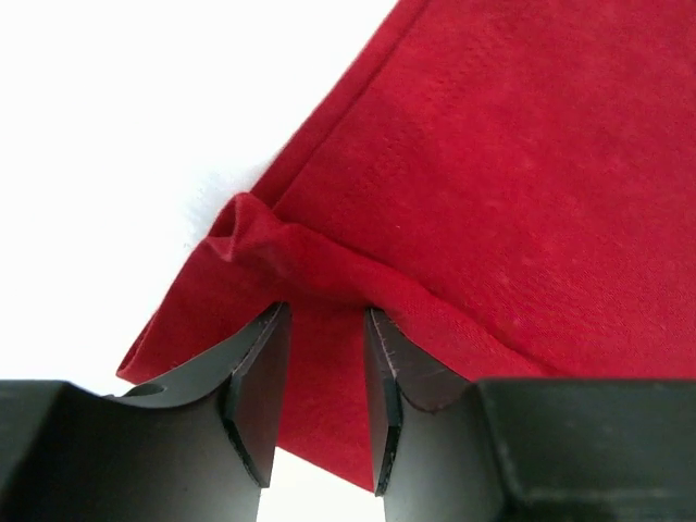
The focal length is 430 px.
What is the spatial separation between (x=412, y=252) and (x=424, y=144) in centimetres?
3.6

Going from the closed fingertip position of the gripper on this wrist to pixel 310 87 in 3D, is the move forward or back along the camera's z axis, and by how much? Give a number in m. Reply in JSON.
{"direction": "back", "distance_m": 0.020}

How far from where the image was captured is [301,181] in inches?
5.40

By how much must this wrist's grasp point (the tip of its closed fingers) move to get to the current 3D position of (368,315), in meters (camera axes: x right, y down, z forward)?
(0.014, -0.001, -0.017)

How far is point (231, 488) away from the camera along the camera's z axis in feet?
0.231

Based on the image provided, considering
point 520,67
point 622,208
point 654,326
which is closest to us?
point 520,67

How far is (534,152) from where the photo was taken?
137 mm

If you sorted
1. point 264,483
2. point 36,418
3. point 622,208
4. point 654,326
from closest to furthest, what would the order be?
1. point 36,418
2. point 264,483
3. point 622,208
4. point 654,326

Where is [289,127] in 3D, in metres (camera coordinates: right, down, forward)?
(-0.016, -0.043, 0.134)

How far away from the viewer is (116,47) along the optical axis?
0.406ft

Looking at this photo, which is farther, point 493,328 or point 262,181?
point 493,328

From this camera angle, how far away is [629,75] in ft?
0.417

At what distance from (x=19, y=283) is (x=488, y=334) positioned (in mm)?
179

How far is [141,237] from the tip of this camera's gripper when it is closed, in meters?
0.070

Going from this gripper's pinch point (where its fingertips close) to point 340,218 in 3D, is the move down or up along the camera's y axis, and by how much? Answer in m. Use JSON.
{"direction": "up", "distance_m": 0.032}

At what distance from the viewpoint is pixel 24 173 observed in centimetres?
14.0

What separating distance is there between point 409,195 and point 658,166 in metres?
0.083

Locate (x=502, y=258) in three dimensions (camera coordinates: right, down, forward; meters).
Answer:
(0.058, -0.002, 0.152)

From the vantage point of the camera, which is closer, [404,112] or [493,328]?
[404,112]

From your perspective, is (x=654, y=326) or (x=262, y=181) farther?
(x=654, y=326)

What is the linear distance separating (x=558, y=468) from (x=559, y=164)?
132 mm

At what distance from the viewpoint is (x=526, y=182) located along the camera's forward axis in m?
0.141

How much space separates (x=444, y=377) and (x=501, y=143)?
3.39 inches

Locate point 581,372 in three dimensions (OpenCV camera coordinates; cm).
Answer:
(9.8, 4.4, 17.3)

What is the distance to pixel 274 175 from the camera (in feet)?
0.451

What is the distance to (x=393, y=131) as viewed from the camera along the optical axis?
13.1 cm

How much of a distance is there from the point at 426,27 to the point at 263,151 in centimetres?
6.1
